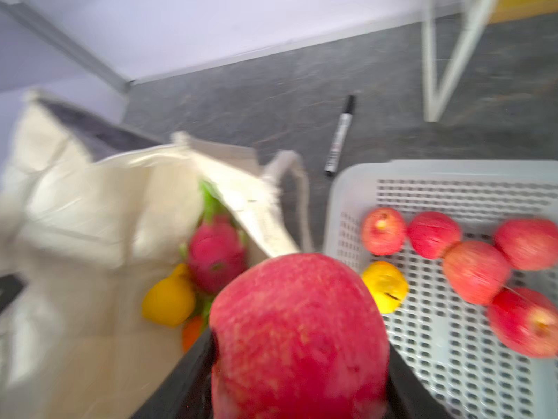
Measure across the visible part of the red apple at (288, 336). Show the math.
Physical size ≈ 5.6 cm
Edges: (214, 336), (387, 336)
Apparent size = 387 − 214 = 173 px
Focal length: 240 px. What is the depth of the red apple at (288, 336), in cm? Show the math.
Distance = focal length × physical size / apparent size = 240 × 5.6 / 173 = 7.8 cm
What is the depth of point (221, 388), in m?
0.072
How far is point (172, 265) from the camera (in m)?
0.372
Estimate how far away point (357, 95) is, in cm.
40.6
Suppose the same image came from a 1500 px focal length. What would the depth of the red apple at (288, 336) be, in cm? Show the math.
Distance = focal length × physical size / apparent size = 1500 × 5.6 / 173 = 48.6 cm
